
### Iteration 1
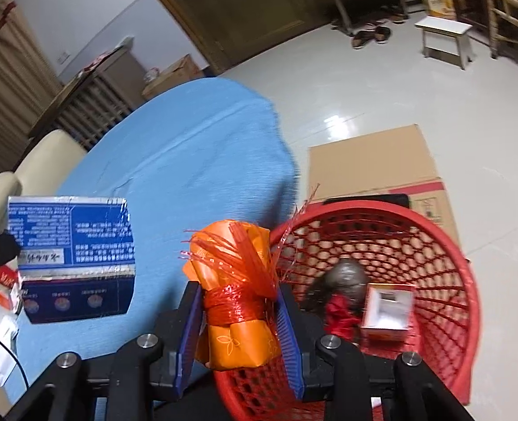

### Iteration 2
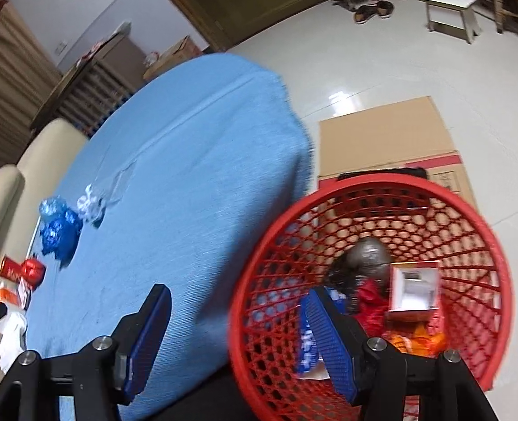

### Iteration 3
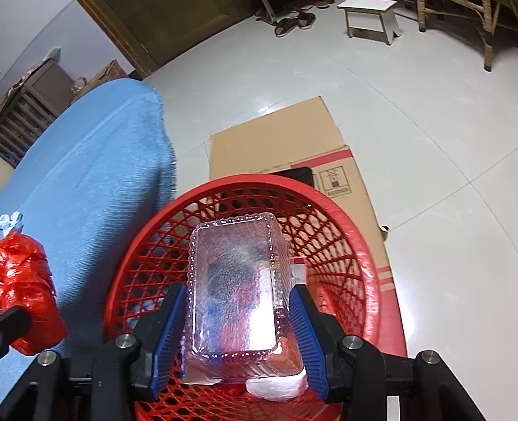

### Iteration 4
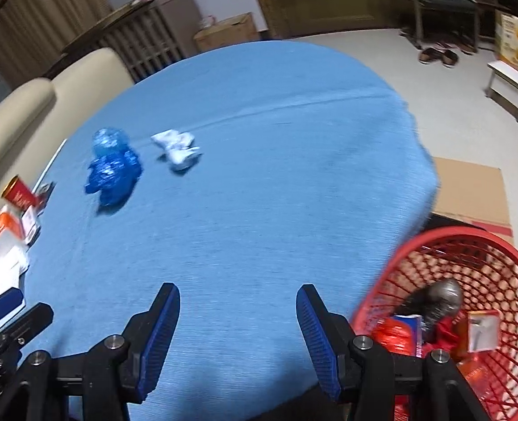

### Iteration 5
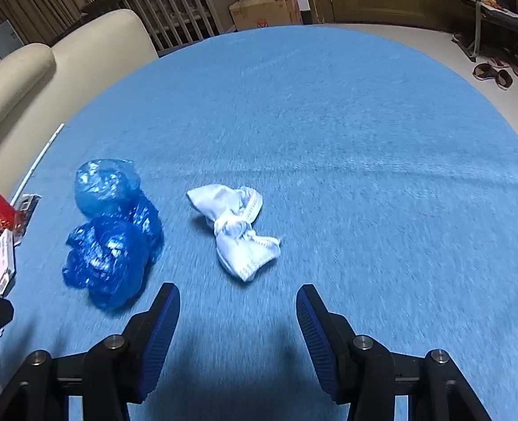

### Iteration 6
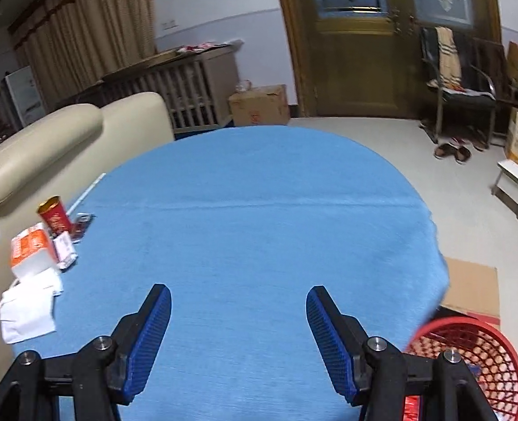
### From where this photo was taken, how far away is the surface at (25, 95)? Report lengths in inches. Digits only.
104.4

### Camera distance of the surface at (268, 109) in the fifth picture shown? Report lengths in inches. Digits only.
11.8

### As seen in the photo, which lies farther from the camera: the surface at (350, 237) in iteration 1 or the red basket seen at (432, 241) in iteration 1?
surface at (350, 237) in iteration 1

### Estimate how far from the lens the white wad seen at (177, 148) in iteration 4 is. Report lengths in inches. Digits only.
13.5

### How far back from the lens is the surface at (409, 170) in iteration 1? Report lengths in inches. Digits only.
15.5

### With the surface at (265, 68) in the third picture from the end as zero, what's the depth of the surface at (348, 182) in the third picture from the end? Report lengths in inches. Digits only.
-9.1

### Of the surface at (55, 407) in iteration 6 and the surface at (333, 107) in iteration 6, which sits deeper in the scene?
surface at (333, 107) in iteration 6

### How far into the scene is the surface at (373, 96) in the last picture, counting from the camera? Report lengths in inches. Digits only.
91.4

